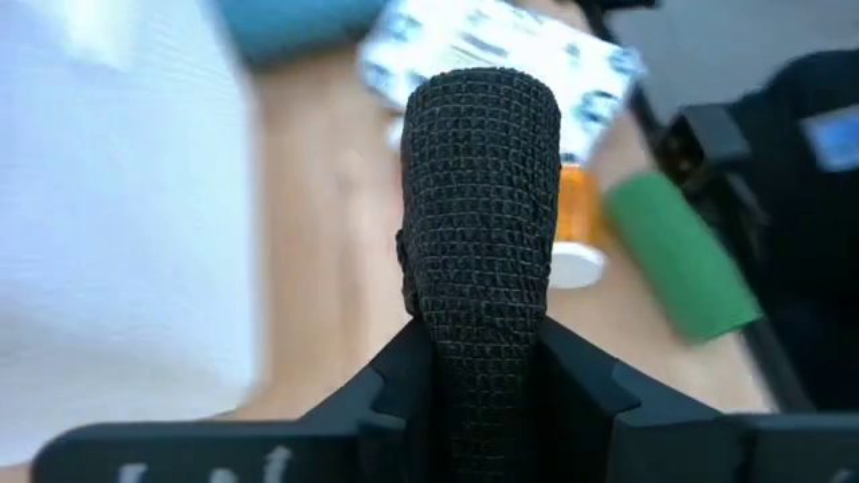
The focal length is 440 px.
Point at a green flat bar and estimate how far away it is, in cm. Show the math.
Position in the image: (678, 255)
Opposite edges: (631, 178), (727, 332)
Size in the image = √((727 - 631)² + (332 - 178)²) = 181 px
True size ≈ 11.2 cm
Depth = focal length · true size / size in the image = 440 · 11.2 / 181 = 27.2 cm
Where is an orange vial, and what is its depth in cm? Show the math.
Position in the image: (577, 220)
Opposite edges: (575, 287), (585, 169)
Size in the image = √((585 - 575)² + (287 - 169)²) = 118 px
True size ≈ 8.1 cm
Depth = focal length · true size / size in the image = 440 · 8.1 / 118 = 30.2 cm
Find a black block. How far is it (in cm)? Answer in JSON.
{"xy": [479, 201], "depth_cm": 8.9}
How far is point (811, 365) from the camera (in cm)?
25.7
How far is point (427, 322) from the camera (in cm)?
8.8
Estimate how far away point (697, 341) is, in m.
0.257
